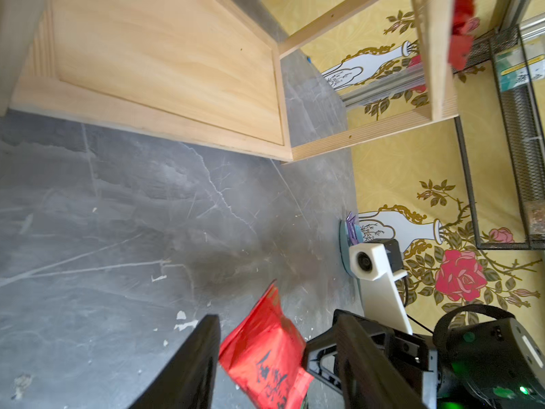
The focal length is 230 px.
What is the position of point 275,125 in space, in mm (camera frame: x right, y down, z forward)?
(5, -109, 334)

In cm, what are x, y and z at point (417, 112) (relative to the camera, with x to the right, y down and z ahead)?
(16.6, -9.9, 25.8)

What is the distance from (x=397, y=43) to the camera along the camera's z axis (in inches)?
21.92

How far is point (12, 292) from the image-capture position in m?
0.13

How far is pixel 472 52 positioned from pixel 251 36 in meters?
0.61

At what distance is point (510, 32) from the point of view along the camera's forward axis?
1.597 feet

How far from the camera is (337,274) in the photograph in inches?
20.14

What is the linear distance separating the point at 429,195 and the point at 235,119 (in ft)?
2.08

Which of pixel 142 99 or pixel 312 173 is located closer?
pixel 142 99

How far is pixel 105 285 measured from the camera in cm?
16.4

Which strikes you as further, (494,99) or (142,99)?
(494,99)

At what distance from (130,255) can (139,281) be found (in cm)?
2.0

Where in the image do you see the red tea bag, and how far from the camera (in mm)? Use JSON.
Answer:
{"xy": [264, 357], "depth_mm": 157}

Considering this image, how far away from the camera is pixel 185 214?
8.70 inches

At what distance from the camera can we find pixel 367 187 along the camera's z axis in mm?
748

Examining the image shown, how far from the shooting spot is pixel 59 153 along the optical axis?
15.1 cm

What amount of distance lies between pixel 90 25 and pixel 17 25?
0.10 metres

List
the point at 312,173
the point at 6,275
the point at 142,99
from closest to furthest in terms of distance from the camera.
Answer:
the point at 6,275 < the point at 142,99 < the point at 312,173
